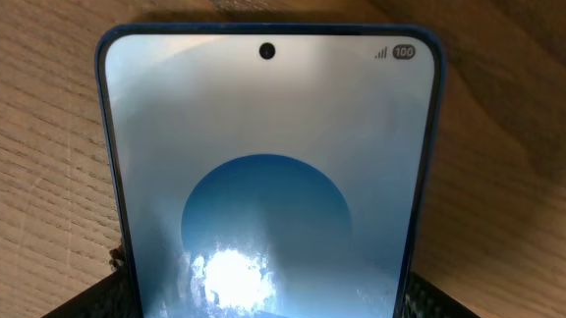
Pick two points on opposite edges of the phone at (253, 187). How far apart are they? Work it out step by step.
Actual span ≈ 7.4 cm
Edge pixels: (115, 187), (422, 189)
Span in pixels = √((422 - 115)² + (189 - 187)²) = 307 px
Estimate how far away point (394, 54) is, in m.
0.065
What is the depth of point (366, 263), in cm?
8.2
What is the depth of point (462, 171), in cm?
8.4
